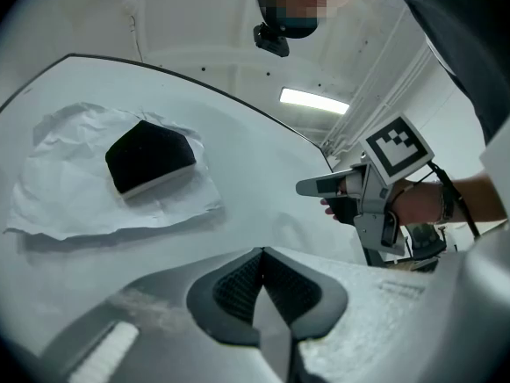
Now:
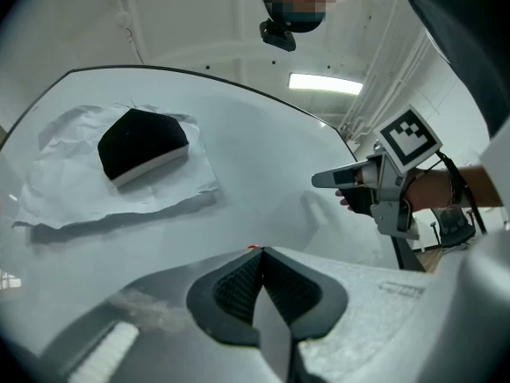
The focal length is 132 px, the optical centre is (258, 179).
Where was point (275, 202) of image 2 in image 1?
[267, 218]
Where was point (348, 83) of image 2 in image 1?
[336, 102]
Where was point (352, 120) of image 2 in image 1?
[335, 137]
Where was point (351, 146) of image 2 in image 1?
[331, 161]
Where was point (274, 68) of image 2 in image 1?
[268, 80]
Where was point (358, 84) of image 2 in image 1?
[345, 105]
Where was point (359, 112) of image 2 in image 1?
[342, 131]
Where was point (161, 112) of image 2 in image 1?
[168, 124]
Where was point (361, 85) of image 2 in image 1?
[347, 106]
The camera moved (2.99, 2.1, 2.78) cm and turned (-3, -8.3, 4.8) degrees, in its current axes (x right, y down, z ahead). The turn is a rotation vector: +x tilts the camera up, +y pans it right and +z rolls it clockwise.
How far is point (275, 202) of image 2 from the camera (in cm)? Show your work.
Same point in image 1: (267, 218)
Lens distortion: small
With the camera's turn undone = (267, 218) rotated by (3, 8.3, -4.8) degrees = (289, 210)
Shift in x = 289 - 275 = 14 px
Pixels from centre = 289 - 258 = 31 px
Depth = (focal length * move right - pixels from centre * move ahead) / shift = (132 * 2.99 - 31 * 2.78) / 14 = (394.68 - 86.18) / 14 = 308.5 / 14 = 22.0 cm
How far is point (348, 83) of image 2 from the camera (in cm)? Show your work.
Same point in image 1: (336, 102)
Lens distortion: too large to triangulate
Depth ≈ 141.6 cm
